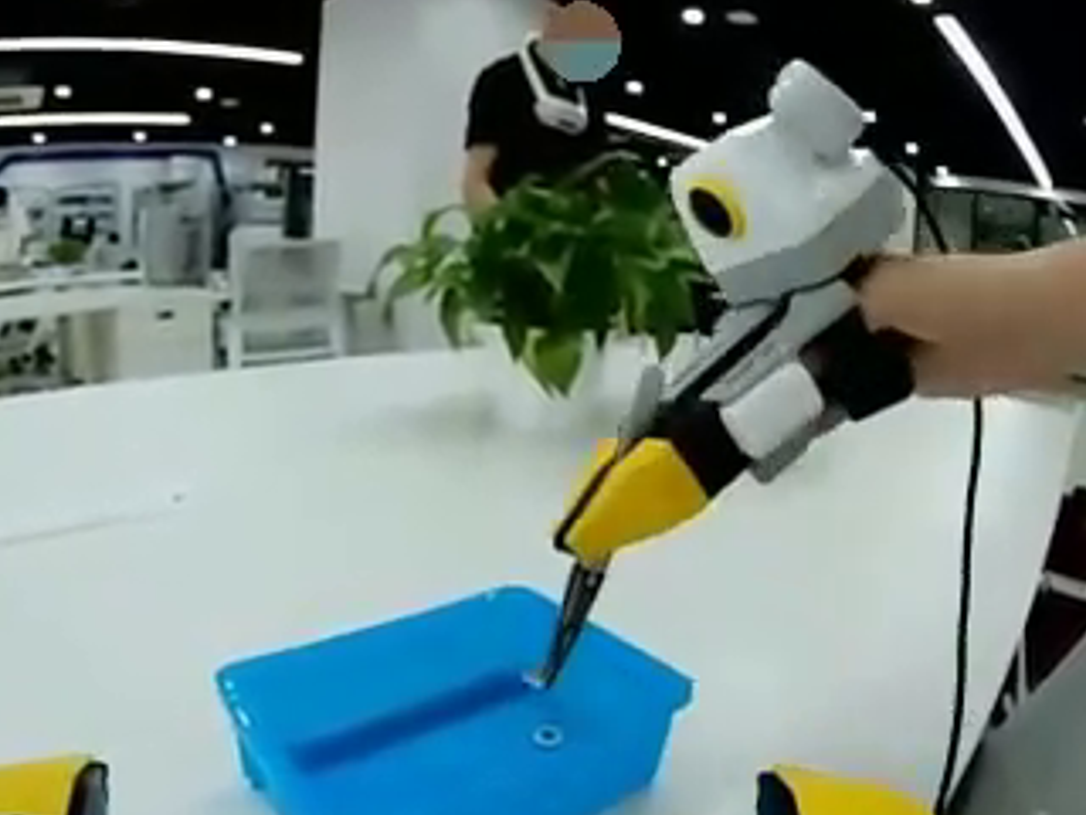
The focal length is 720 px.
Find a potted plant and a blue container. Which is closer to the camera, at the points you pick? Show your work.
Potted plant: at (578, 263), depth ≈ 73.5 cm
Blue container: at (405, 745), depth ≈ 30.7 cm
Compare the depths: 30.7 < 73.5
Closer: blue container
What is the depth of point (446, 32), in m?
3.036
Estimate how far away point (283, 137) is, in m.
5.147
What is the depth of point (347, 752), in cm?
30.0
